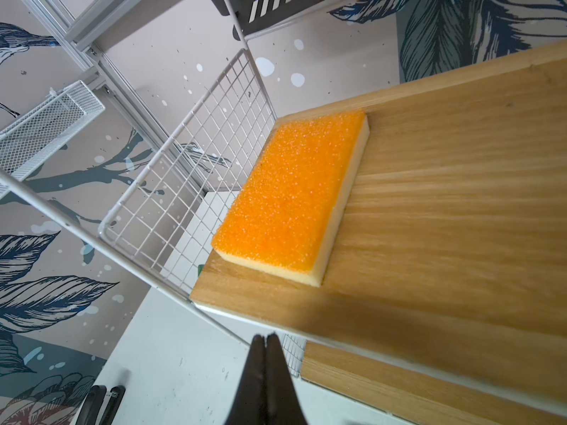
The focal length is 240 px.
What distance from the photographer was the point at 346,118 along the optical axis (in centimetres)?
16.5

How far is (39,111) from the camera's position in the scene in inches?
14.86

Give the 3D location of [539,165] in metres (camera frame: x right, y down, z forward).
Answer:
(0.116, -0.020, 0.118)

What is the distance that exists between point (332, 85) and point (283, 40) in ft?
0.338

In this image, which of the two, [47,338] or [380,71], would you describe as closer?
[380,71]

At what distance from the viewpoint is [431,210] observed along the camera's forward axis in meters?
0.125

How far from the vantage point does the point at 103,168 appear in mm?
510

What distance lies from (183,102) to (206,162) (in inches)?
6.53

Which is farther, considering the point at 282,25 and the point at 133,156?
the point at 133,156

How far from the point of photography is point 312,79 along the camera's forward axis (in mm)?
405

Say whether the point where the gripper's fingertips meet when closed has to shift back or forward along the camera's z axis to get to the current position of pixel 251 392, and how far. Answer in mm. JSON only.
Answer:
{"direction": "back", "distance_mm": 29}

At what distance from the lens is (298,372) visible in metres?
0.327

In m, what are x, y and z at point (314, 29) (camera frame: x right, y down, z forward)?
(0.044, -0.251, 0.351)

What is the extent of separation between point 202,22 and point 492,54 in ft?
1.373

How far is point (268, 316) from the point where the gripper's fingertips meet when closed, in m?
0.031

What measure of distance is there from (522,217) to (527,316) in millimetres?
40

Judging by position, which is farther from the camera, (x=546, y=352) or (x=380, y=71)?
(x=380, y=71)

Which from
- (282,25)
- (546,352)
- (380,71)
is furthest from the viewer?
(380,71)

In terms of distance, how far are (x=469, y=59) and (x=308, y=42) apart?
216 mm

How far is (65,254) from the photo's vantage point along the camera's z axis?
0.453 m

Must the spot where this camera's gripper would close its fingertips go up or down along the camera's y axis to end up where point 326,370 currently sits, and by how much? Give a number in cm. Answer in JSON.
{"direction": "down", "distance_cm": 13.7}

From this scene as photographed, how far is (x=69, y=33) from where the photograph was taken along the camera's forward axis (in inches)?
15.84

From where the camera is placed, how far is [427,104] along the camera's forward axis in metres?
0.172

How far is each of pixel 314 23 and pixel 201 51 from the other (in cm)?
20.9

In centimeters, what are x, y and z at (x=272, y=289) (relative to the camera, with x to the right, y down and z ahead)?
(-0.7, 4.0, 13.4)

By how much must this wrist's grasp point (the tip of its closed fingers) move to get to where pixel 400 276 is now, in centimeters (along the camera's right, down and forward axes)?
(6.0, -2.2, 1.7)

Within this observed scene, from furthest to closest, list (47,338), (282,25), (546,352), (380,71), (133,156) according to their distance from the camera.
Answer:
(133,156) > (47,338) > (380,71) > (282,25) > (546,352)
